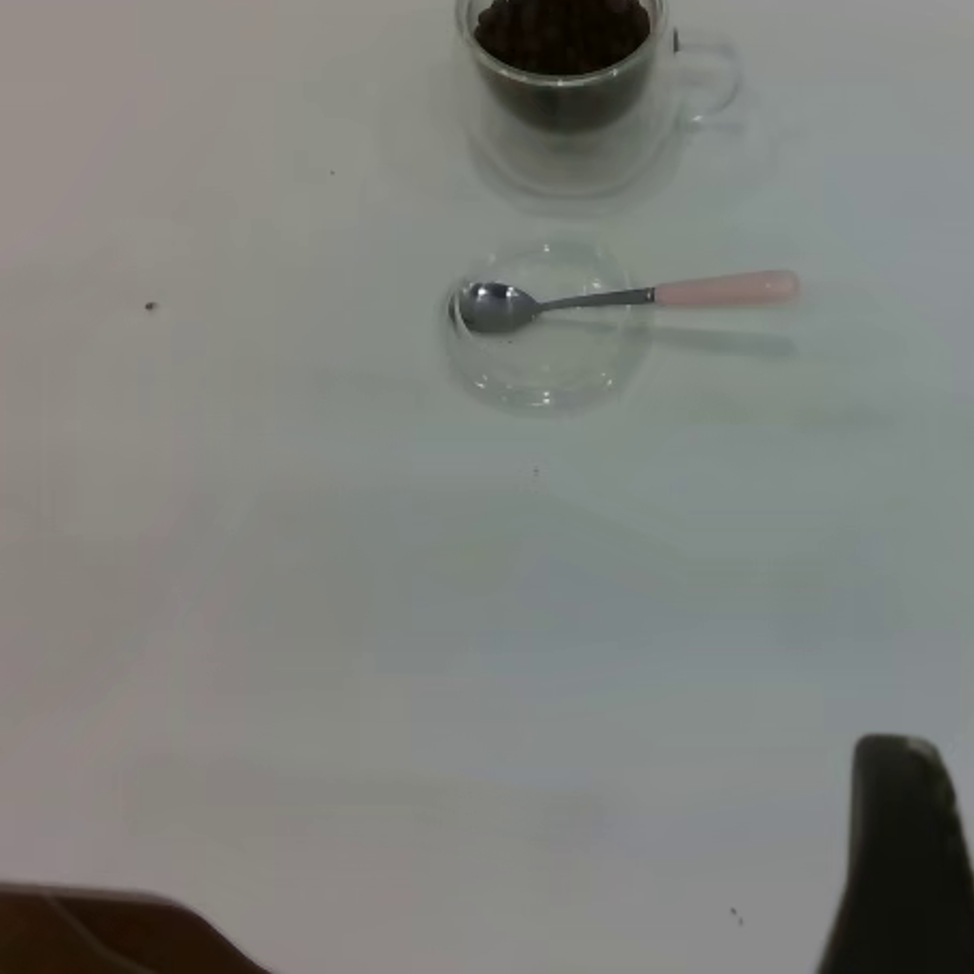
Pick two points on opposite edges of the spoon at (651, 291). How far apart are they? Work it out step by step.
Physical size ≈ 14.6 cm
Edges: (458, 310), (796, 277)
Size in pixels = √((796 − 458)² + (310 − 277)²) = 340 px
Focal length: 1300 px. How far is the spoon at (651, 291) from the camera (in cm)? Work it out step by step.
Distance from the camera = focal length × physical size / size in pixels = 1300 × 14.6 / 340 = 55.8 cm
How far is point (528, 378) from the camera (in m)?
0.545
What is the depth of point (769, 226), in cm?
58.7
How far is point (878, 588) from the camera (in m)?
0.500
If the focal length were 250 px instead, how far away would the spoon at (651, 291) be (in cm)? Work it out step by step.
Distance from the camera = focal length × physical size / size in pixels = 250 × 14.6 / 340 = 10.7 cm
